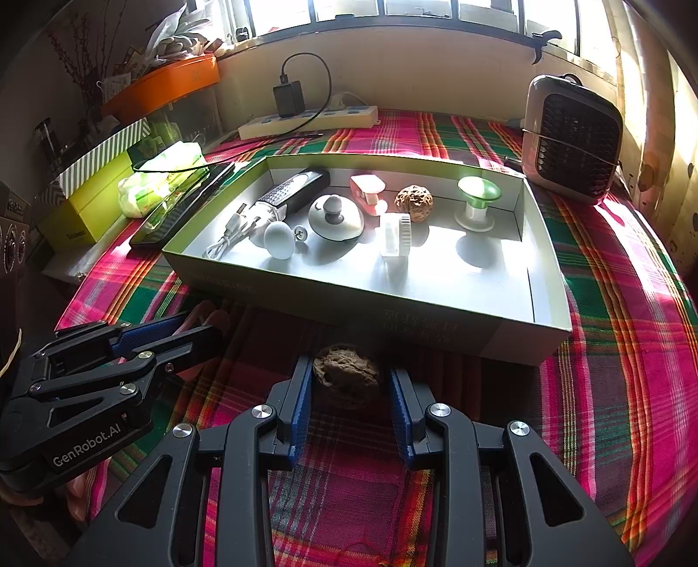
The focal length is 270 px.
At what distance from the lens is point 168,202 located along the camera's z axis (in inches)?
10.93

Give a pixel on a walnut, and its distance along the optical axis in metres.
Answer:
(347, 380), 0.102 metres

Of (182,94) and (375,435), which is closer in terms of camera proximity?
(375,435)

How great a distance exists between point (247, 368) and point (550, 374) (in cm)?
16.6

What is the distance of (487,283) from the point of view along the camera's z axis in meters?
0.151

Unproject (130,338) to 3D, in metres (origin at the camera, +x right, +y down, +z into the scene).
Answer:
(-0.121, 0.026, 0.112)

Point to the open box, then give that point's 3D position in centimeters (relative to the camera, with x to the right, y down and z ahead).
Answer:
[436,323], at (3.9, 1.3, 11.2)

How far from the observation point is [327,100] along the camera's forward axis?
0.447 m

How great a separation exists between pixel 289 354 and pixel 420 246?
11.0 cm

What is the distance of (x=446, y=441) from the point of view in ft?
0.210

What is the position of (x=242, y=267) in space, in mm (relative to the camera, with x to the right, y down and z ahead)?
(-53, -13, 129)

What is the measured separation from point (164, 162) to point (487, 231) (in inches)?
16.08

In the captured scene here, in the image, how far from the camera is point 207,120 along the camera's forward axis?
0.452 m

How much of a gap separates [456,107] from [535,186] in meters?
0.315

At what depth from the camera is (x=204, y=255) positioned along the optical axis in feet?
0.618

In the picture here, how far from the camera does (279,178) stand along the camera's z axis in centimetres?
25.0

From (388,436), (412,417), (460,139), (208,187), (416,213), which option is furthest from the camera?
(460,139)

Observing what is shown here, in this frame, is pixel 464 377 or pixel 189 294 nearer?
pixel 464 377

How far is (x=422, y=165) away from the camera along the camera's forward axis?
19.7cm
